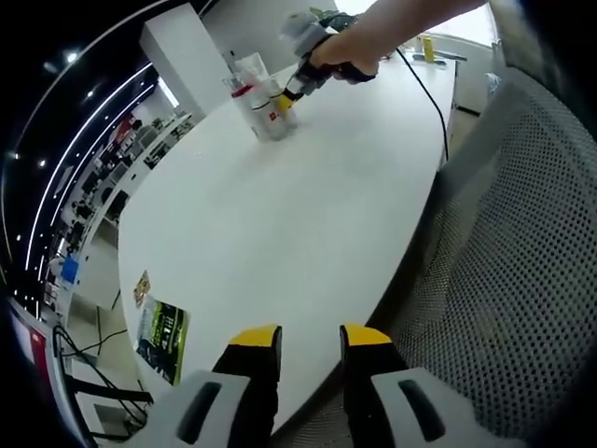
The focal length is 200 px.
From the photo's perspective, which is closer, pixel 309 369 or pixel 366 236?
pixel 309 369

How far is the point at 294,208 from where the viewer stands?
24.3 cm

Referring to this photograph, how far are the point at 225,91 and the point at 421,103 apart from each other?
2.841m

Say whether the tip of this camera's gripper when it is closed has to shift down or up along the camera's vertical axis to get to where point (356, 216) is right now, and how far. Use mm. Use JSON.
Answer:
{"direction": "up", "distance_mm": 72}

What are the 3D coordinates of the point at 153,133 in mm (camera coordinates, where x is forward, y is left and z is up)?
(2388, 2817, 1887)

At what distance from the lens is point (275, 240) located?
22.6cm

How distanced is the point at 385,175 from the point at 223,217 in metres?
0.239

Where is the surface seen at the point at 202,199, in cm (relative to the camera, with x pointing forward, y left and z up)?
(33.9, 20.3, 7.2)

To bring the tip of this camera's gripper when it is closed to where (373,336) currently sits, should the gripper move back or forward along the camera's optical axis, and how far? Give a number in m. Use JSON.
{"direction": "back", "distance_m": 0.036}

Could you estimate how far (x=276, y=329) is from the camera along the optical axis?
10.2 cm

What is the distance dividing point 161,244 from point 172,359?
9.39 inches

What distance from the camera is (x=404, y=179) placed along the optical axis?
211mm

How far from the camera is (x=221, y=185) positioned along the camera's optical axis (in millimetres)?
338

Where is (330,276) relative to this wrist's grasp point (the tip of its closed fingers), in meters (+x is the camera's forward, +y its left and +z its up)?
(0.058, -0.024, 0.013)

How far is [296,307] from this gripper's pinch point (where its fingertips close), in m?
0.056

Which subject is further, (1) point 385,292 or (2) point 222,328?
(2) point 222,328

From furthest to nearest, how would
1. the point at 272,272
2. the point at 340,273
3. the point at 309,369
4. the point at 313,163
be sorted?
the point at 313,163, the point at 272,272, the point at 340,273, the point at 309,369

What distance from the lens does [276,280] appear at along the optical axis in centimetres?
19.9

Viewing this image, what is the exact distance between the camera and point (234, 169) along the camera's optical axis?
1.157 feet

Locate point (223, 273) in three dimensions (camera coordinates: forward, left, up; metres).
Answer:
(0.227, 0.105, -0.046)

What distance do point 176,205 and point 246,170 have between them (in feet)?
0.663

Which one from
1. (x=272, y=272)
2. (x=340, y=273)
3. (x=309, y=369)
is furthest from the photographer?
(x=272, y=272)

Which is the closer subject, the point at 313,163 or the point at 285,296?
the point at 285,296

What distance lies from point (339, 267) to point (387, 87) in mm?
492

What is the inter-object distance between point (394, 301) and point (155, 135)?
4140 millimetres

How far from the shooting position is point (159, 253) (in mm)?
313

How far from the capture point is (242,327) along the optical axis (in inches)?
7.16
